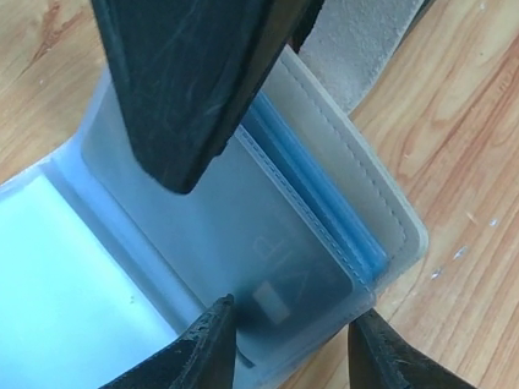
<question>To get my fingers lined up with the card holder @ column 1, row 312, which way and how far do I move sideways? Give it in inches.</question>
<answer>Approximately 3.4 in to the left.</answer>
